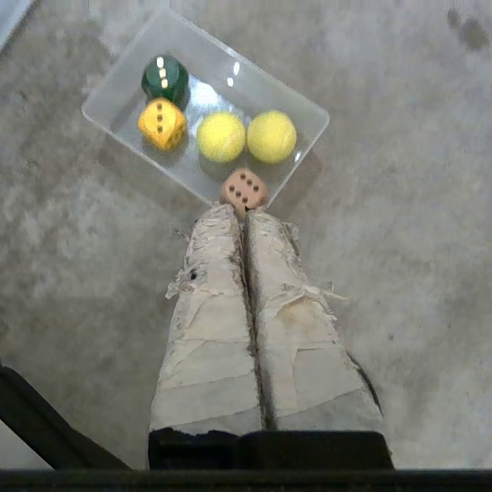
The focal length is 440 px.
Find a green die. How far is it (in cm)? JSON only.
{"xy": [165, 74], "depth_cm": 57.4}
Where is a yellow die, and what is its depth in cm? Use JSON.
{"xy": [162, 120], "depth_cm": 57.1}
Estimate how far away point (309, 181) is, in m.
0.606
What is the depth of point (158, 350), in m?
0.598
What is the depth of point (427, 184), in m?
0.598
